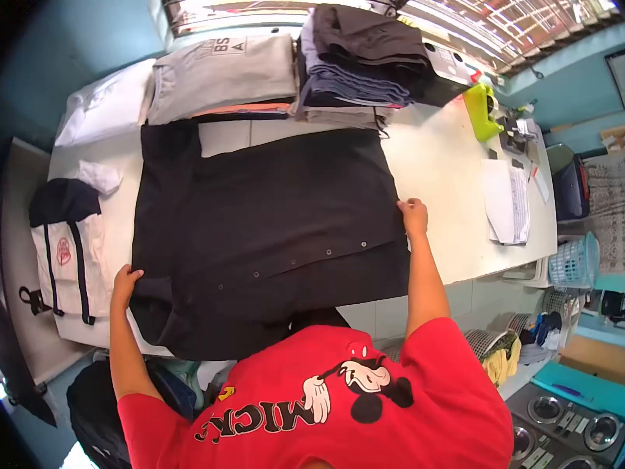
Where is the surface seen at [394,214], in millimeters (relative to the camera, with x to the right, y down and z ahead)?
(203, -49, 570)

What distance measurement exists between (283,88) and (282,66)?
0.056 metres

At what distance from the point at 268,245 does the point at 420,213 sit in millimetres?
353

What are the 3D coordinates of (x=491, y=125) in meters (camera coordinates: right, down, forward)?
(0.596, -0.375, 0.574)

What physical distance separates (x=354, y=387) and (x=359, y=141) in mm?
533

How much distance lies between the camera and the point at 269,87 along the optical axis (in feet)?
1.361

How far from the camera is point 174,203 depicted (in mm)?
465

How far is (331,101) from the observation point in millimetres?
442

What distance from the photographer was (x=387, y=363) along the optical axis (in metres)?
0.255

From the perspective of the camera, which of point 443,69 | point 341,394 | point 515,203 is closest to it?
point 341,394

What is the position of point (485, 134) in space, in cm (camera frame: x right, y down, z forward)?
(57.2, -34.1, 59.2)

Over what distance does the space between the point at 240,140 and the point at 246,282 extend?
1.070ft

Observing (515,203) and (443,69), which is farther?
(515,203)

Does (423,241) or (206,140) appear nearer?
(423,241)

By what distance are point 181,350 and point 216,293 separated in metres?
0.176

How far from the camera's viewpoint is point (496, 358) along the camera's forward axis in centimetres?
100.7

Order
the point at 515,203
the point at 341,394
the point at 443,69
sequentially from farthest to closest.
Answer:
the point at 515,203 > the point at 443,69 > the point at 341,394

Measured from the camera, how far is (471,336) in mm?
1283

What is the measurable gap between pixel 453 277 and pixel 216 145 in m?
0.733

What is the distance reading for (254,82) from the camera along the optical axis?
399 millimetres

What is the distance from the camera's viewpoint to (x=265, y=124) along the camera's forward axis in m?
0.532

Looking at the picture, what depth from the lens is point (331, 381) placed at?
248 mm

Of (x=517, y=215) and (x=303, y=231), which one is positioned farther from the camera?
(x=517, y=215)
